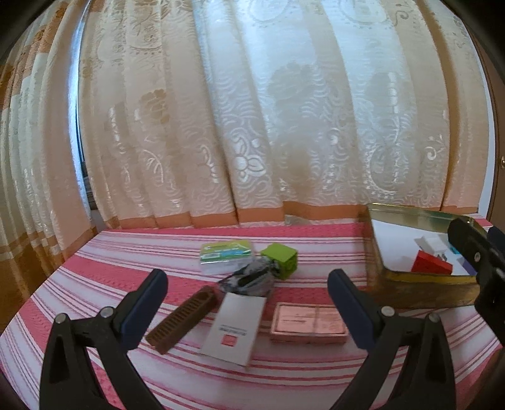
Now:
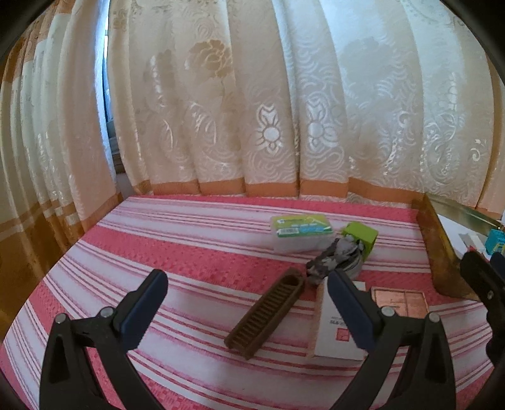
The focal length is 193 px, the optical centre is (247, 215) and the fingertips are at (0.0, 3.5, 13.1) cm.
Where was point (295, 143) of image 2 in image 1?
[227, 177]
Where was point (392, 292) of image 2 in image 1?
[301, 307]
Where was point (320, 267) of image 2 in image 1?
[225, 284]
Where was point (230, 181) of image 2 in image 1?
[179, 215]
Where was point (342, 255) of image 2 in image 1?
[248, 274]
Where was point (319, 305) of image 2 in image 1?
[216, 315]
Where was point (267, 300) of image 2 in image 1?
[181, 310]
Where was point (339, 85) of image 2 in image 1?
[258, 118]
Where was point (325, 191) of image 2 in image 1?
[261, 217]
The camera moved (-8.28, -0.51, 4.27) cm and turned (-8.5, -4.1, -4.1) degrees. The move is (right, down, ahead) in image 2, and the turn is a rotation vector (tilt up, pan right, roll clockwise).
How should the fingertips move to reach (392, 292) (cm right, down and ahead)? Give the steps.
Match in image 1: (301, 307)
Lens distortion: too large to triangulate
Depth ≈ 13.9 cm
Right of the camera ≈ 14.4 cm
Down from the camera ≈ 7.6 cm
From the fingertips = (right, down, depth) − fingertips = (14.4, 7.6, 13.9) − (0.0, 3.5, 13.1) = (14.4, 4.1, 0.8) cm
Between the fingers? no
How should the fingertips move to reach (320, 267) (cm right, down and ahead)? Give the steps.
Match in image 1: (225, 284)
Lens distortion: too large to triangulate
Depth ≈ 16.9 cm
Right of the camera ≈ 7.0 cm
Down from the camera ≈ 4.9 cm
From the fingertips = (right, down, depth) − fingertips = (7.0, 4.9, 16.9) − (0.0, 3.5, 13.1) = (7.0, 1.4, 3.8) cm
Between the fingers? no
